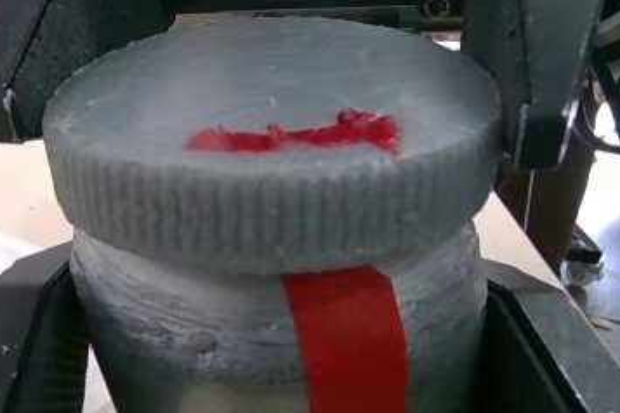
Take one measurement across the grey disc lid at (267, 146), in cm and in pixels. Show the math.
Physical span ≈ 4.5 cm
Edges: (47, 146), (499, 146)
Span in pixels = 499 - 47 = 452 px
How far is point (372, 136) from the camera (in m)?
0.063
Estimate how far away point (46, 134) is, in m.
0.073
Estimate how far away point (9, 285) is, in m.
0.081
